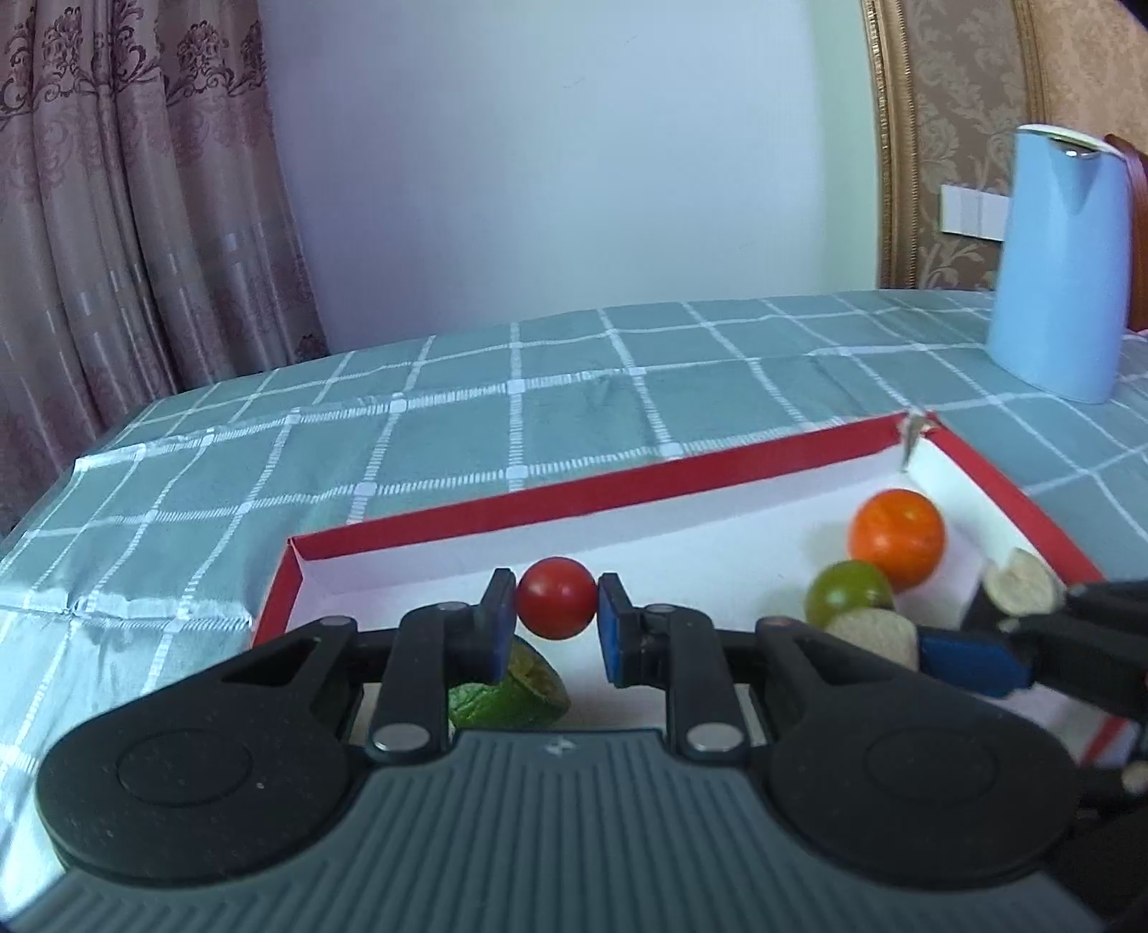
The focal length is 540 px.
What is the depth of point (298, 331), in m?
1.181
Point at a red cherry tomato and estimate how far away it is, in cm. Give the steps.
Pixel: (556, 591)
Edges: (556, 556), (556, 639)
Size in the image = 639 - 556 = 83 px
Actual size: about 2.3 cm
Distance from the camera = focal length * actual size / size in the image = 540 * 2.3 / 83 = 15.0 cm
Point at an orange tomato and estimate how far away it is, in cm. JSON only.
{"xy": [898, 530], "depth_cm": 17.9}
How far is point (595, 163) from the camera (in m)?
0.924
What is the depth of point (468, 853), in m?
0.042
